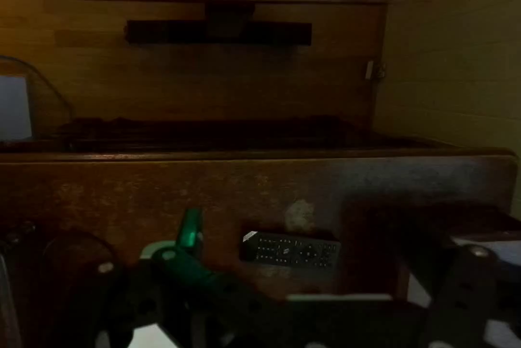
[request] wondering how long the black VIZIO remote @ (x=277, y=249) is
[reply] 15.8 centimeters
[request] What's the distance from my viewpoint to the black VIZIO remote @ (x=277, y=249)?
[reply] 56.8 centimeters
